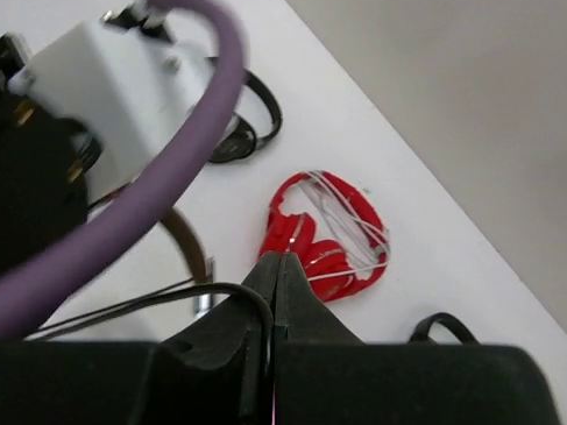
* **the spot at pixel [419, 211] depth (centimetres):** 72.6
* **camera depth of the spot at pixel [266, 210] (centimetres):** 61.0
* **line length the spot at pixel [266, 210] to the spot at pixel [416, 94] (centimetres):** 31.6
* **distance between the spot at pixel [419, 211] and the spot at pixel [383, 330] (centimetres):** 21.3
